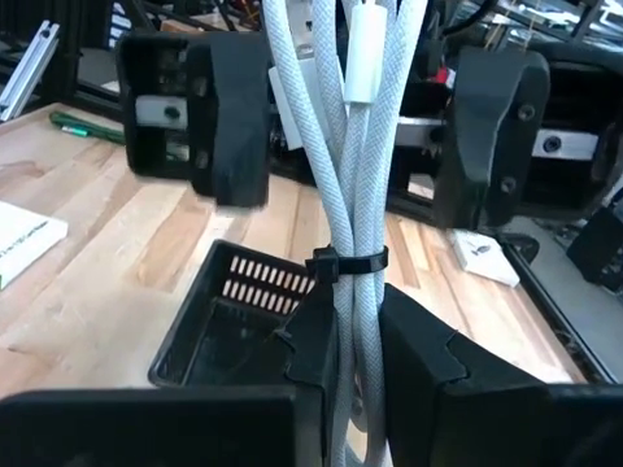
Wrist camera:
**Question:** Length of the straight line joining the wooden table near <101, 279> and pixel <160, 66>? Tell me briefly.
**Answer:** They're about 24.2 centimetres apart.

**Question:** Nearer to camera: pixel <62, 152>, or the wooden table near <101, 279>? Tell me briefly.
**Answer:** I'd say the wooden table near <101, 279>.

**Question:** distance camera pixel <160, 66>
Tell me briefly.
**Answer:** That's 16.3 centimetres.

**Question:** Would you say pixel <177, 305> is behind pixel <454, 341>, depth-wise, from the camera's view?
**Answer:** yes

**Question:** Give an estimate of the distance between pixel <208, 344> and pixel <409, 213>. Tell me briefly.
**Answer:** Roughly 44.6 centimetres.

**Question:** Is distance camera to pixel <208, 344> smaller than 60 centimetres?
**Answer:** yes

**Question:** Check if pixel <149, 270> is closer to camera than pixel <409, 213>.
**Answer:** yes

